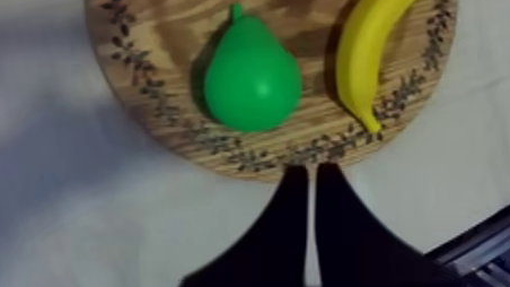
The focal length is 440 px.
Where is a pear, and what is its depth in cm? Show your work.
Position in the image: (252, 81)
Edge pixels: (235, 128), (272, 35)
Size in the image = sqrt((272 - 235)^2 + (128 - 35)^2) = 100 px
Real size ≈ 7.3 cm
Depth = focal length * real size / size in the image = 440 * 7.3 / 100 = 32.1 cm
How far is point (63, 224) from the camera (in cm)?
31.3
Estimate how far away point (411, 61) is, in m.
0.39
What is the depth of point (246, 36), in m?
0.31
